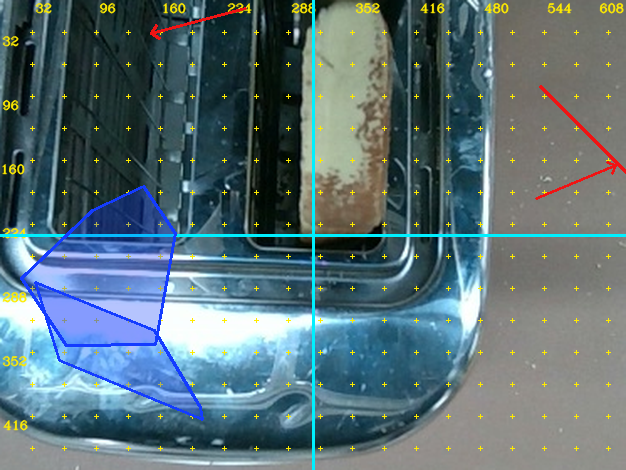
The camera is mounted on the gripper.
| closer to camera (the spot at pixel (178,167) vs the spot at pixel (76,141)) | The spot at pixel (76,141) |
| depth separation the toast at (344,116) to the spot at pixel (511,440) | 20.7 cm |
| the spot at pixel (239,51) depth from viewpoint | 19.1 cm |
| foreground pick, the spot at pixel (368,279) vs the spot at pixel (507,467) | The spot at pixel (368,279) |
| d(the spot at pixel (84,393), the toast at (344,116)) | 9.8 cm |
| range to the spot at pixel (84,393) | 16.7 cm |
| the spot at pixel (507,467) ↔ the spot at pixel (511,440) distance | 1.4 cm |
